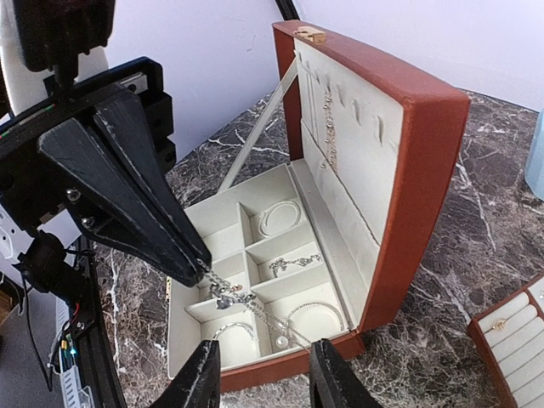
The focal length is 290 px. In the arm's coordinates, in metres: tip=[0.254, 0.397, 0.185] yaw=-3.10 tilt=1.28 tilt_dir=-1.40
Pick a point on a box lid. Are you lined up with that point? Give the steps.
Box lid: pixel (425, 187)
Where the gripper would land if it went straight down: (343, 401)
Gap right in the image ≈ 0.072 m
Gap up in the image ≈ 0.047 m
Image right, in the arm's axes = (cos(yaw), sin(yaw)) = (cos(-3.10), sin(-3.10)) = (-0.999, -0.042)
Image up, in the arm's axes = (-sin(yaw), cos(yaw)) = (0.042, -0.999)
Move = gap right × image right + gap up × image up = 0.072 × (-0.999, -0.042) + 0.047 × (0.042, -0.999) = (-0.070, -0.050) m
Goal = tip + move = (0.254, 0.397) + (-0.070, -0.050) = (0.184, 0.347) m
Distance to move = √((-0.070)² + (-0.050)²) = 0.086 m
Lined up (within 0.02 m)? 0.086 ≥ 0.02, so no
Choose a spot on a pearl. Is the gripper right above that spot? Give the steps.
Pearl: pixel (281, 339)
Where the gripper would land if it went straight down: (343, 401)
Gap right in the image ≈ -0.051 m
Gap up in the image ≈ 0.067 m
Image right, in the arm's axes = (cos(yaw), sin(yaw)) = (cos(-3.10), sin(-3.10)) = (-0.999, -0.042)
Image up, in the arm's axes = (-sin(yaw), cos(yaw)) = (0.042, -0.999)
Move = gap right × image right + gap up × image up = -0.051 × (-0.999, -0.042) + 0.067 × (0.042, -0.999) = (0.054, -0.065) m
Goal = tip + move = (0.254, 0.397) + (0.054, -0.065) = (0.308, 0.332) m
Distance to move = √(0.054² + (-0.065)²) = 0.085 m
Lined up (within 0.02 m)? 0.085 ≥ 0.02, so no
